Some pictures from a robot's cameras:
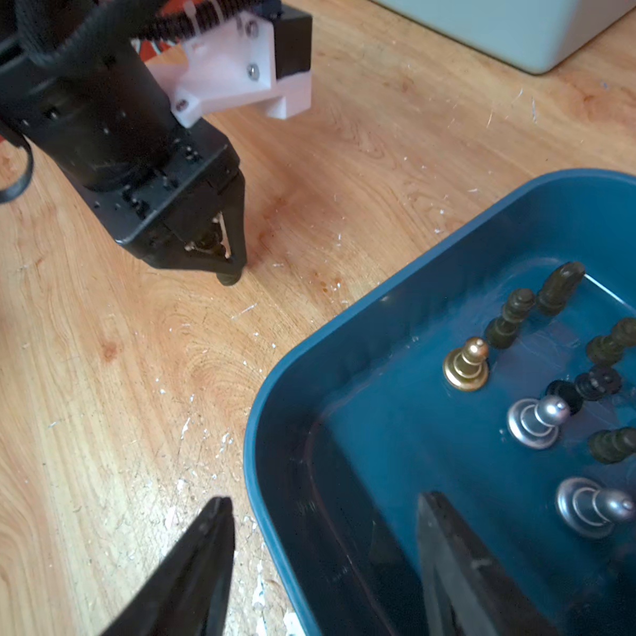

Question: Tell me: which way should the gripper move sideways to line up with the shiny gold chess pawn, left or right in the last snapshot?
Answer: right

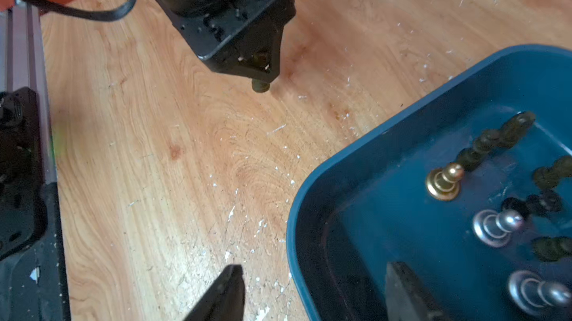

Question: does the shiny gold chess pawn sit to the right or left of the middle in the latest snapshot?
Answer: right

